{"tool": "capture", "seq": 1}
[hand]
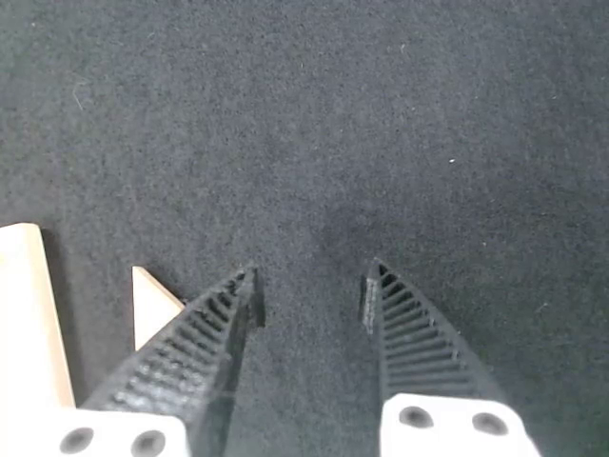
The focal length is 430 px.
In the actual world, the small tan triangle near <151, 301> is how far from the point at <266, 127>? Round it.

approximately 3 inches

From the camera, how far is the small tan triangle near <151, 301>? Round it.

approximately 6 inches

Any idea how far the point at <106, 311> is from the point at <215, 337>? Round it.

approximately 4 inches

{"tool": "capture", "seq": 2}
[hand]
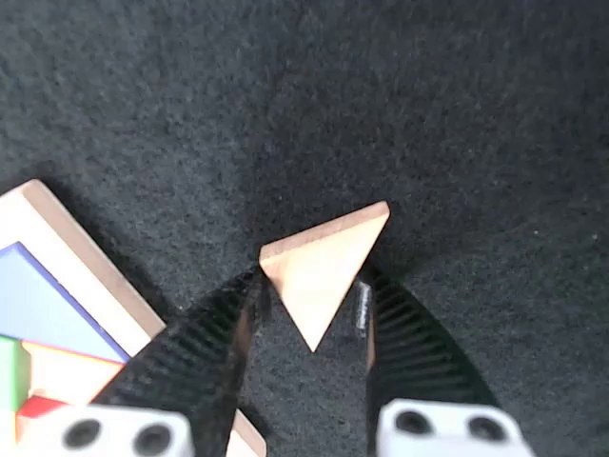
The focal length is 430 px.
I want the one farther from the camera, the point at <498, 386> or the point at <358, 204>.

the point at <498, 386>

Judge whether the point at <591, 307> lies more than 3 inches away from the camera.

yes

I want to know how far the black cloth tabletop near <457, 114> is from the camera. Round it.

approximately 4 inches

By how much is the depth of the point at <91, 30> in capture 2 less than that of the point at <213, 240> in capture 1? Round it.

3 inches

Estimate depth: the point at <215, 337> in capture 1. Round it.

approximately 4 inches

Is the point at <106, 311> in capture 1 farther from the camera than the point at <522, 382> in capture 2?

yes

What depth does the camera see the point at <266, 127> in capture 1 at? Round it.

approximately 7 inches

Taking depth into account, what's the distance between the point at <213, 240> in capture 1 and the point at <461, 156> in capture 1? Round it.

approximately 4 inches

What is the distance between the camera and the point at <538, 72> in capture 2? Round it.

approximately 4 inches

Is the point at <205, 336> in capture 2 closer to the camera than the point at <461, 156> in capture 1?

yes

